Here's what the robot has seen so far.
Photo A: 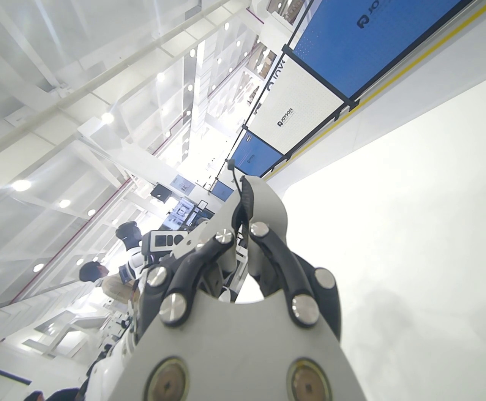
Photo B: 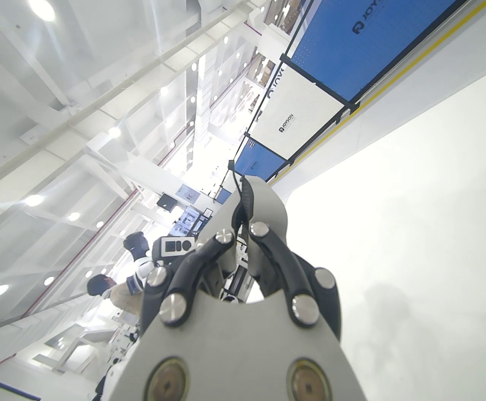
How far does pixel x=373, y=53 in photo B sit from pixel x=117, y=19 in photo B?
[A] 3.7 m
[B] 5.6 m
A
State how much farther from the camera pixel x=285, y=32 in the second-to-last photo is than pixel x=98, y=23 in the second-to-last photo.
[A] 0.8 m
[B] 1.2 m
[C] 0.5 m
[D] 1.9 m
D
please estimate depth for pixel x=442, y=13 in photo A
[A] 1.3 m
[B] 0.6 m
A
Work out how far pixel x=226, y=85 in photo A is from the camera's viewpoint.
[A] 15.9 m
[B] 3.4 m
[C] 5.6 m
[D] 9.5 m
C
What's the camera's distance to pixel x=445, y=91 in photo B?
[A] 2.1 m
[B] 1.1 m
B
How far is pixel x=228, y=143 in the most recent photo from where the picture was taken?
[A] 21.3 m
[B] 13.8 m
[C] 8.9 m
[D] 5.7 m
D
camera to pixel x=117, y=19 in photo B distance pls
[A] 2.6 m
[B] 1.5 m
A
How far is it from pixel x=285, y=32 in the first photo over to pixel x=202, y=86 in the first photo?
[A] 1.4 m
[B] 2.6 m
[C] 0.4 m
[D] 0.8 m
B
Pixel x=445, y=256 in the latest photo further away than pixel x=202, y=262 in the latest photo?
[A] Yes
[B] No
A
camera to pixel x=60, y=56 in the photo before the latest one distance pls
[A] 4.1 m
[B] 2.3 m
B
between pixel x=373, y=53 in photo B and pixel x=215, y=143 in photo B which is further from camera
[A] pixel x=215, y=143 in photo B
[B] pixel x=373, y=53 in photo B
A
